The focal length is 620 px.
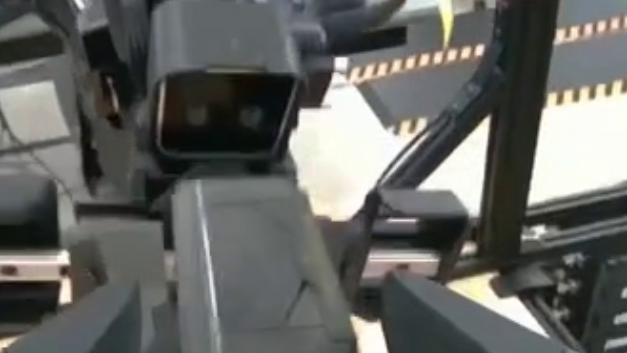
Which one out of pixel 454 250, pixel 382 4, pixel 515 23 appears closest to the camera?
pixel 454 250

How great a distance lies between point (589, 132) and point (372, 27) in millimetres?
1720

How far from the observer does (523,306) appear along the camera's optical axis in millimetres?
660

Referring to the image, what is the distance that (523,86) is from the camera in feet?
1.876

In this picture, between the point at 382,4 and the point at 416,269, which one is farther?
the point at 382,4

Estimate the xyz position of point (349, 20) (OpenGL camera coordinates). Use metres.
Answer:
(0.048, 0.224, -0.912)

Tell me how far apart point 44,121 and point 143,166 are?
8.675ft

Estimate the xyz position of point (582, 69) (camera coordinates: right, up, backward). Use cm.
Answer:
(110.5, 44.5, -280.0)

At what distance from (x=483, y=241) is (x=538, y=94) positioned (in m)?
0.171

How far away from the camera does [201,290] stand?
0.096 metres

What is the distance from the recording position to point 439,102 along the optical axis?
2.597m

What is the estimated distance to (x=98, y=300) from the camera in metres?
0.086

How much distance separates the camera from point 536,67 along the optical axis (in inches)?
22.27

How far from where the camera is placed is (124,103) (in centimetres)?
30.5

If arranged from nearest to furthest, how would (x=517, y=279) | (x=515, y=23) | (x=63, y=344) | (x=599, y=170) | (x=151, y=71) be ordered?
1. (x=63, y=344)
2. (x=151, y=71)
3. (x=515, y=23)
4. (x=517, y=279)
5. (x=599, y=170)

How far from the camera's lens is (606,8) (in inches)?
131.10

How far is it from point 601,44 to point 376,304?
120.88 inches

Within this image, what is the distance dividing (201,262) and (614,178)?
2.263m

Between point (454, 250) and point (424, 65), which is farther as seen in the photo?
point (424, 65)

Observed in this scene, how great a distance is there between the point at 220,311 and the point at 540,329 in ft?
1.981

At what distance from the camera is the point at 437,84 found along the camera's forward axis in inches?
106.67

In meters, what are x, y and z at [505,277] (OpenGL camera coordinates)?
(0.198, -0.107, -0.685)

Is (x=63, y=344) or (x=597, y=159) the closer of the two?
(x=63, y=344)
